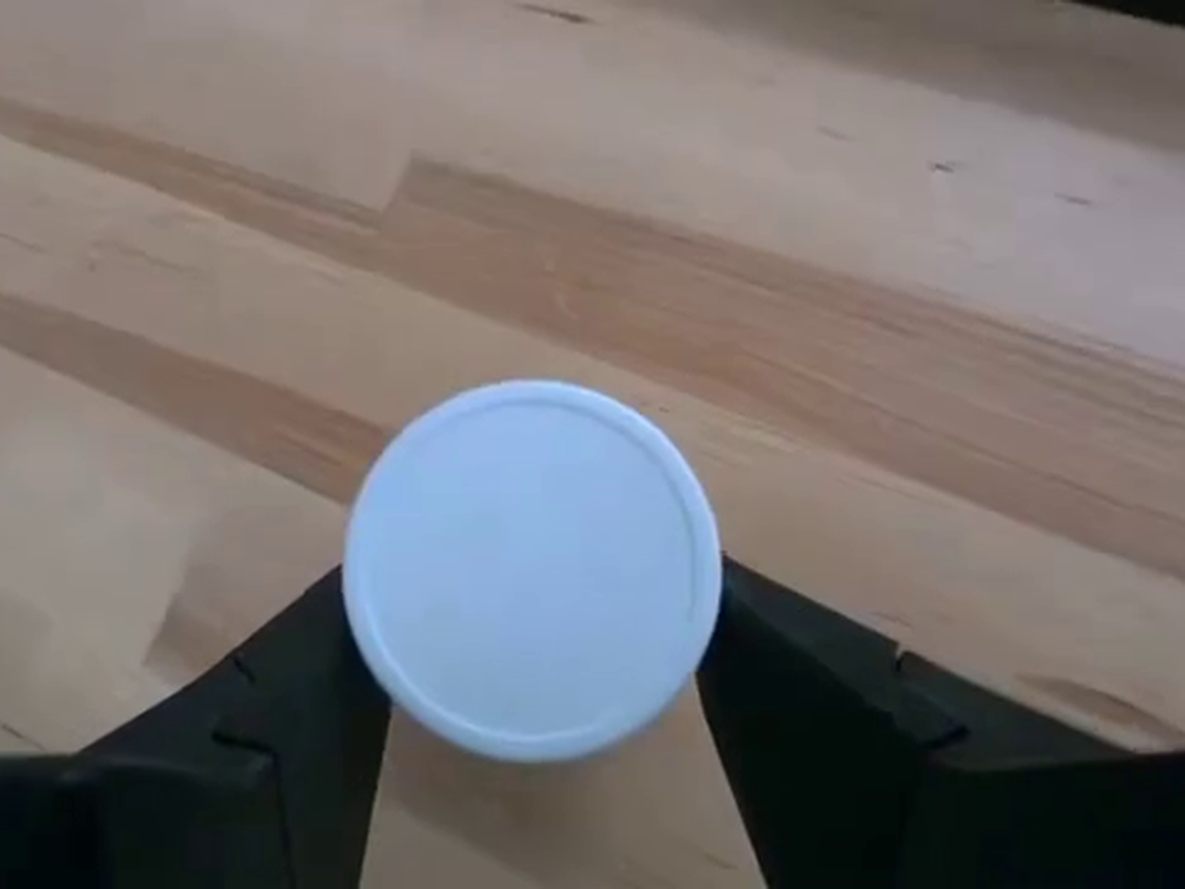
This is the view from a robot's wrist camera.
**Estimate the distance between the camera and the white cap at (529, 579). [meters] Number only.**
0.077

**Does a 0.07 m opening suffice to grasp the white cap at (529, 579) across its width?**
yes

